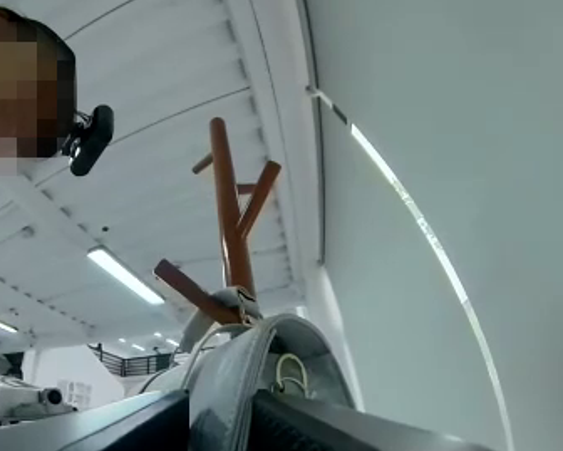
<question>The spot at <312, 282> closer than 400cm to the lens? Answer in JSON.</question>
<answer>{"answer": true}</answer>
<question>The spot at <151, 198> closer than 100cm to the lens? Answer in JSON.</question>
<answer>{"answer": false}</answer>
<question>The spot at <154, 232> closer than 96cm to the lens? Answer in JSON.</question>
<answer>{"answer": false}</answer>
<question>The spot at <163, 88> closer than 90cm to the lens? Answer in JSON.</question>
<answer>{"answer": false}</answer>
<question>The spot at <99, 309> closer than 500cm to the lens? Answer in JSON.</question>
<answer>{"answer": true}</answer>
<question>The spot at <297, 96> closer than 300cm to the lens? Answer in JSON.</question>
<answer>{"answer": true}</answer>
